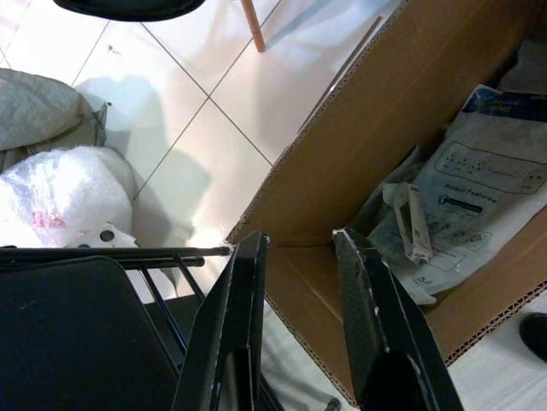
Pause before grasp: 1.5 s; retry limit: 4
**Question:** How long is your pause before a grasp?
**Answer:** 1.5 s

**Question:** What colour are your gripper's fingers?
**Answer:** Your gripper's fingers are black.

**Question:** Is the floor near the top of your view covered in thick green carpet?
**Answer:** No, the floor there is pale, shiny tile.

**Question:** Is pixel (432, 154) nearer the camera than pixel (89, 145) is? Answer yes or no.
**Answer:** yes

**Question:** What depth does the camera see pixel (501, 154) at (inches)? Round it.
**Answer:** 17 in

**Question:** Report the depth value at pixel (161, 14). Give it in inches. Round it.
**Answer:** 17 in

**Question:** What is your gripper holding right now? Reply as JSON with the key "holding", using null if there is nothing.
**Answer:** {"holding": null}

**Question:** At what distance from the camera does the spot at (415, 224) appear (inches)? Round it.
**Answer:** 17 in

